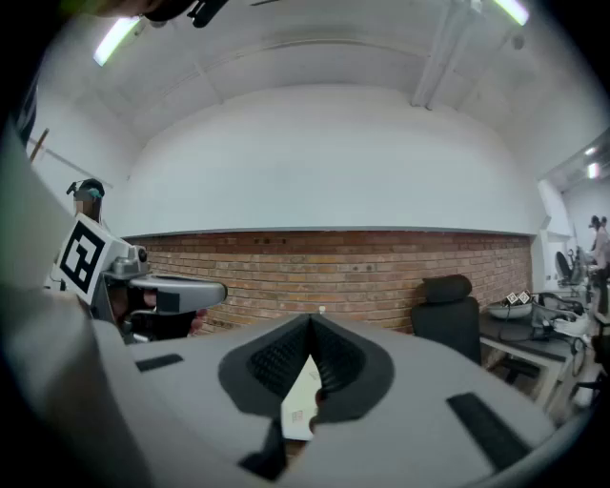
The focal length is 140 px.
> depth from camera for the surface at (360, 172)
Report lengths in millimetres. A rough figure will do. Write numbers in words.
eight hundred seventeen millimetres
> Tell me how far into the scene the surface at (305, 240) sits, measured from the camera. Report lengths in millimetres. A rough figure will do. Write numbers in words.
nine hundred eight millimetres
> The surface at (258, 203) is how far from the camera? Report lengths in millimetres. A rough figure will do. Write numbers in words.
eight hundred twenty-eight millimetres
